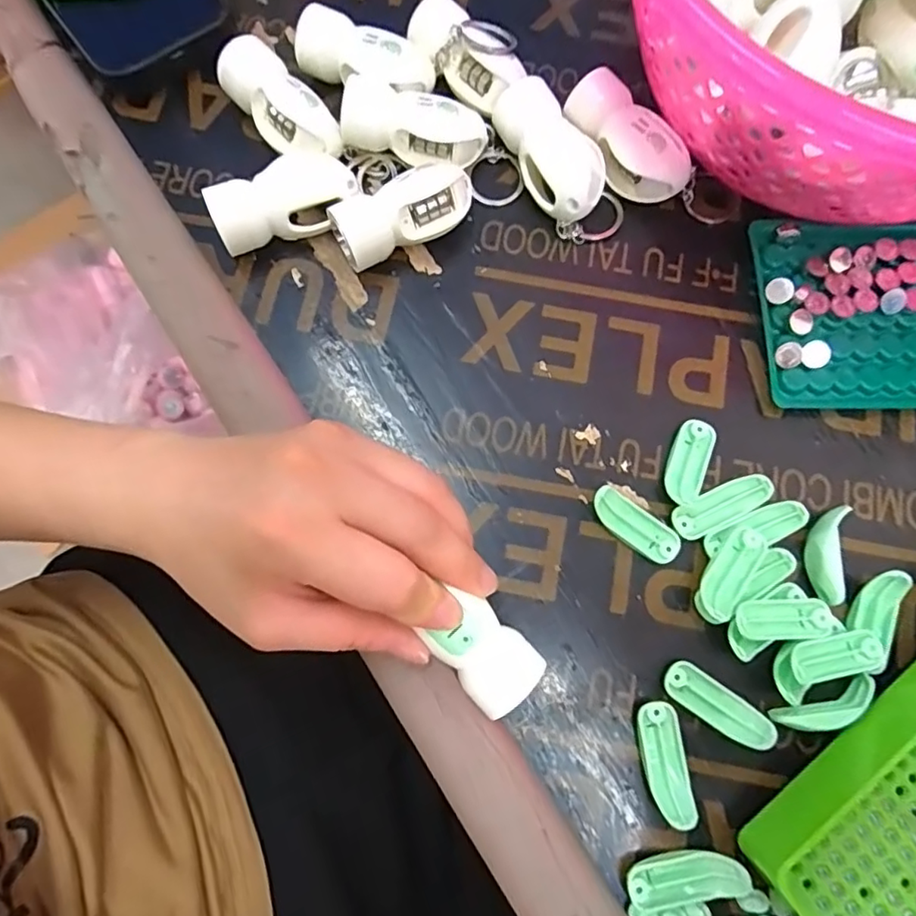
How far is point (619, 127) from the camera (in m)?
0.26
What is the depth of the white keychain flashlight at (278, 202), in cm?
26.9
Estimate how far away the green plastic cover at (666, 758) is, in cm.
22.1
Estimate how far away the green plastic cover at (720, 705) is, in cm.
22.5
